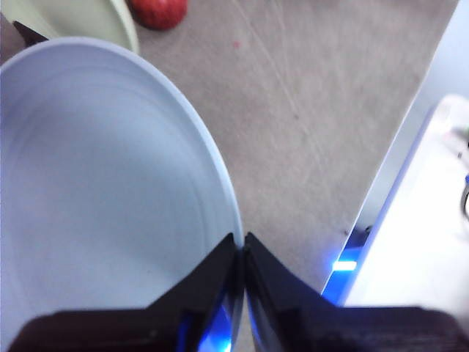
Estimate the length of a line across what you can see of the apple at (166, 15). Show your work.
Actual size ≈ 6.2 cm
Edges: (135, 15), (185, 15)
Size in pixels = 185 − 135 = 50 px
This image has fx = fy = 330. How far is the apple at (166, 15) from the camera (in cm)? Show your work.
Depth = focal length × actual size ÷ size in pixels = 330 × 6.2 ÷ 50 = 40.9 cm
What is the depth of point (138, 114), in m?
0.151
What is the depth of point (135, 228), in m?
0.165
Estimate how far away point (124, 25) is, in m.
0.333
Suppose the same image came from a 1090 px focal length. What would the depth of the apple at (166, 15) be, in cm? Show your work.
Depth = focal length × actual size ÷ size in pixels = 1090 × 6.2 ÷ 50 = 135.2 cm
